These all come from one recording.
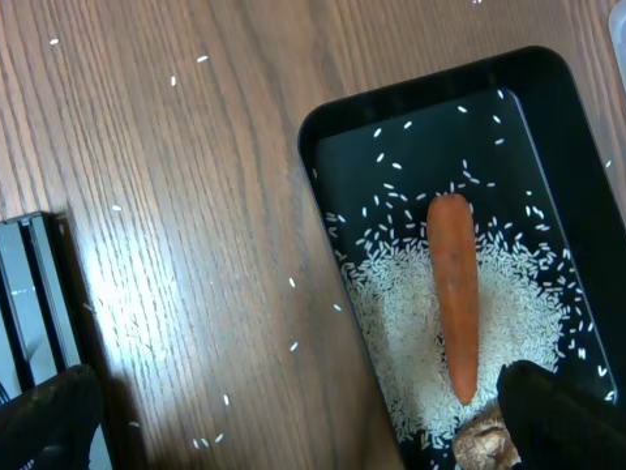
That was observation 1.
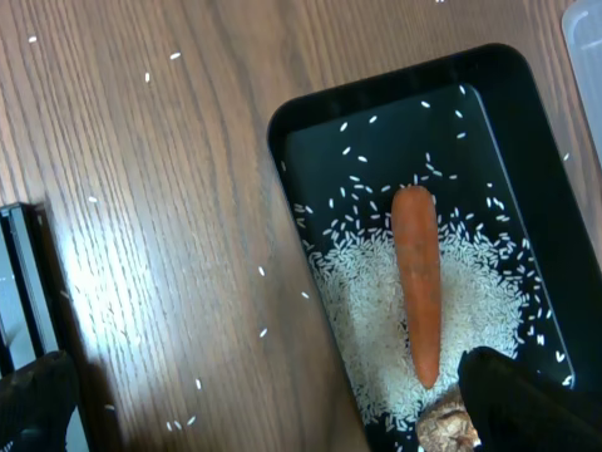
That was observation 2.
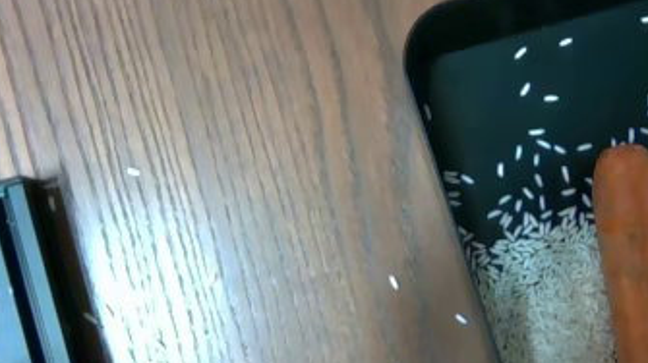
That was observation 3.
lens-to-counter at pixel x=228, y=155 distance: 27.4 centimetres.
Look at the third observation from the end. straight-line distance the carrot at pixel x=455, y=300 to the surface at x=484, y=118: 13.1 centimetres.
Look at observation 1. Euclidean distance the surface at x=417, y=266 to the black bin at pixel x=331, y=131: 10.6 centimetres.
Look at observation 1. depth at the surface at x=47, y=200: 25.3 centimetres.
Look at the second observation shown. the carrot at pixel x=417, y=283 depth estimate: 26.6 centimetres.
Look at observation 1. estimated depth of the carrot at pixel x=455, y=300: 26.2 centimetres.
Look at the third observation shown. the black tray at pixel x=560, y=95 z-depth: 27.7 centimetres.
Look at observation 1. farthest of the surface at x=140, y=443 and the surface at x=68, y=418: The surface at x=140, y=443.
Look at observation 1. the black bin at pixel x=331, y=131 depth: 27.4 centimetres.
